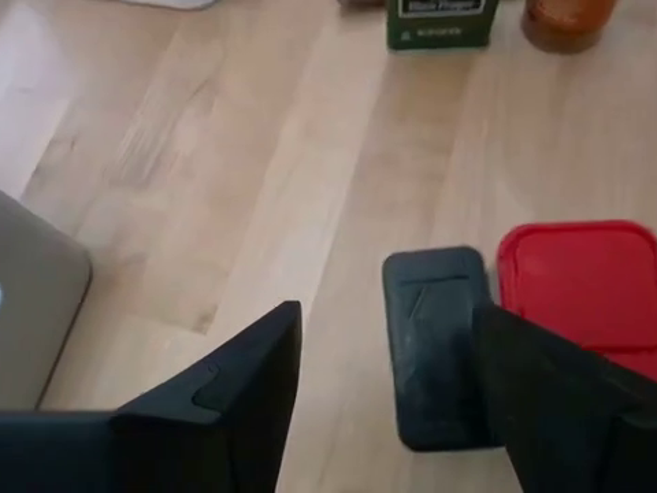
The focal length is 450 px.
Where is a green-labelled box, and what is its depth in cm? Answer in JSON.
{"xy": [430, 25], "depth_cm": 23.9}
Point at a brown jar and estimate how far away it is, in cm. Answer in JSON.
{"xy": [564, 22], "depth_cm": 23.0}
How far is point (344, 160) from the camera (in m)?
0.241
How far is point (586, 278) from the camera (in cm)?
12.6
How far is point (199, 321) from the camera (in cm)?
22.0
